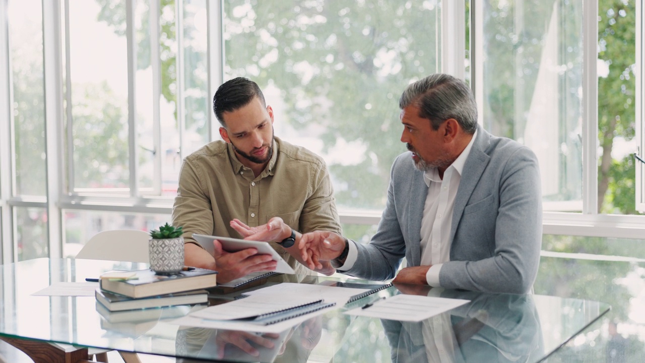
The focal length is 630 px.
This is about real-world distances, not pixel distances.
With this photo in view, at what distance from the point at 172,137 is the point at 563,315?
3313 mm

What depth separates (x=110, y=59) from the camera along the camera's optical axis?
4559 mm

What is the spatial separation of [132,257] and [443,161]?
1450 mm

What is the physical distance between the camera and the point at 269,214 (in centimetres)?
240

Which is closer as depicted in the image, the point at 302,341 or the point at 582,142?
the point at 302,341

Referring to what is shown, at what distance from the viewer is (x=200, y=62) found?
13.7 ft

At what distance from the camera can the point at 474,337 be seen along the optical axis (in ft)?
4.13

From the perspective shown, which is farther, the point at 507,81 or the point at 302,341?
the point at 507,81

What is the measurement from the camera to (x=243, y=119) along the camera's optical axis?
2297mm

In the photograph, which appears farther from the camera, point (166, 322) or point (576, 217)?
point (576, 217)

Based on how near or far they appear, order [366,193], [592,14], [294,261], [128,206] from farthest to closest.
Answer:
[128,206], [366,193], [592,14], [294,261]

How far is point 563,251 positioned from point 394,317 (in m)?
1.87

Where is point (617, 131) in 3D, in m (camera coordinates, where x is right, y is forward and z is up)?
(1.35, 2.89, 0.23)

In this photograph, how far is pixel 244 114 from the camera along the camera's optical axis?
230cm

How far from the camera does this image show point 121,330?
4.47ft

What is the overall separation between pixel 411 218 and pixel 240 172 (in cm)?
71

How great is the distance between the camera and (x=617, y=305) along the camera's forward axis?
8.96 ft

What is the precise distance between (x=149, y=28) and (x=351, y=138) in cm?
171

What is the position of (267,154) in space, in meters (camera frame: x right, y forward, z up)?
(-0.21, 2.37, 0.10)

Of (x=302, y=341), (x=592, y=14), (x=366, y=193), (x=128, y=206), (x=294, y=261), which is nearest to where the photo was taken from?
(x=302, y=341)

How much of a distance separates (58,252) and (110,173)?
0.82 meters

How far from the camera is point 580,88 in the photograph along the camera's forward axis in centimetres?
299

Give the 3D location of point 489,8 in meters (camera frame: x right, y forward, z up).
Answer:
(0.84, 3.19, 0.87)
